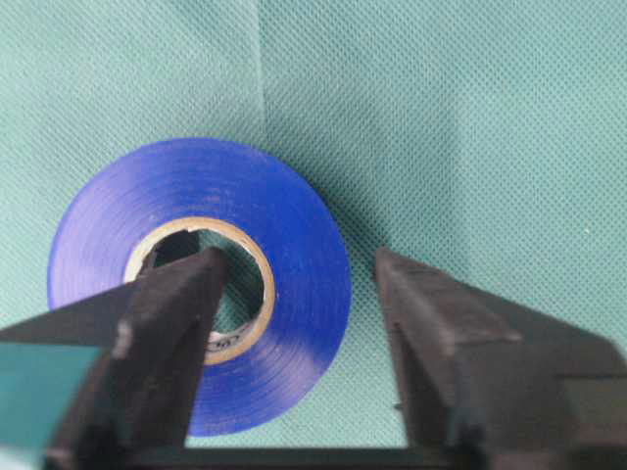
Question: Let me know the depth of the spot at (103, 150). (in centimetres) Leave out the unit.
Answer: 16.9

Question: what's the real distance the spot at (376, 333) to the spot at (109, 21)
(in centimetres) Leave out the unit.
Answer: 10.9

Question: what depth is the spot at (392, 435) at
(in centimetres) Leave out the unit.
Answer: 18.0

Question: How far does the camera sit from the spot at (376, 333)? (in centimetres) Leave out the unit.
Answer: 17.6

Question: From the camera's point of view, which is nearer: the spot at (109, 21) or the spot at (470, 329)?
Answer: spot at (470, 329)

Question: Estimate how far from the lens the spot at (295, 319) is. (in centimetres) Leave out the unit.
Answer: 15.8

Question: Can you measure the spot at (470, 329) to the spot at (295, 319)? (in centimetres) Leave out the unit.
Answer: 6.7

